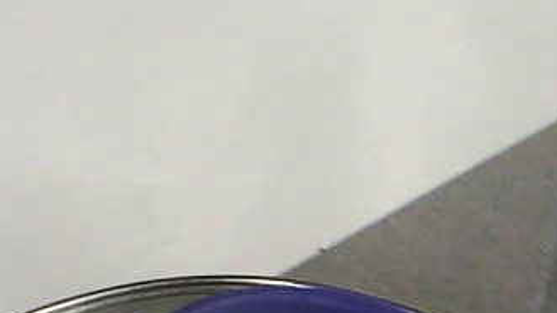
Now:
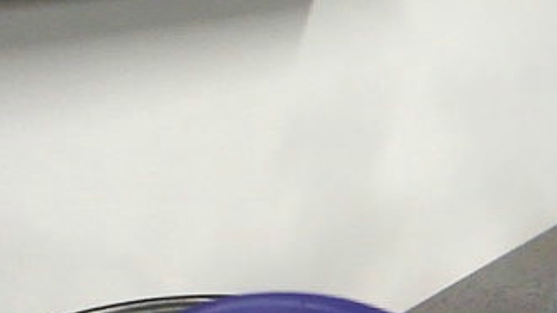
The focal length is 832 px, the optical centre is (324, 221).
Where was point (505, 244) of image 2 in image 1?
[513, 134]
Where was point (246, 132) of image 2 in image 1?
out of view
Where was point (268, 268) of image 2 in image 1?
[250, 154]
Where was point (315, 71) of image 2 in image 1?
out of view
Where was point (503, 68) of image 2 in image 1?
out of view
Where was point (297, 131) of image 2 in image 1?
out of view
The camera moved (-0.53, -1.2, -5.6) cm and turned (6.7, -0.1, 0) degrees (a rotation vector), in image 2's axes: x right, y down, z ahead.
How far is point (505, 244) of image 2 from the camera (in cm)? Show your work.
In image 1: (513, 134)
Lens distortion: small
With the camera's turn undone = (513, 134) rotated by (-6.7, 0.1, 0) degrees = (514, 232)
Disparity in y = 232 - 244 = -12 px
Pixels from centre = 232 - 221 = 11 px
Depth = (focal length * move down - pixels from centre * move ahead) / disparity = (832 * (-1.2) - 11 * (-5.6)) / (-12) = (-998.4 - (-61.6)) / (-12) = -936.8 / (-12) = 78.1 cm
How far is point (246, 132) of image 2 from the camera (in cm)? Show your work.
In image 1: out of view, so can't triangulate
Estimated depth: about 46.9 cm
